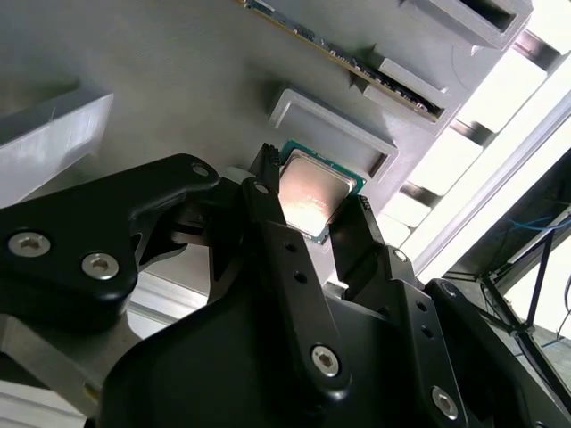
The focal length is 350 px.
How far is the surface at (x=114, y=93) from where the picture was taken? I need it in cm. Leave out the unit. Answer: 16
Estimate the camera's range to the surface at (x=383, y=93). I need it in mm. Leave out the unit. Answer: 132
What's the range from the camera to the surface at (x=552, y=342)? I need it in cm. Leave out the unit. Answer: 143
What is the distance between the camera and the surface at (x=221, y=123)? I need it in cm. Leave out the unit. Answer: 16
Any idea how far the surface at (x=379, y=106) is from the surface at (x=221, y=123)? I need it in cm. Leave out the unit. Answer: 7
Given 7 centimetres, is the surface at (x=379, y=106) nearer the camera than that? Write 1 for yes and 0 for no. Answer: 0
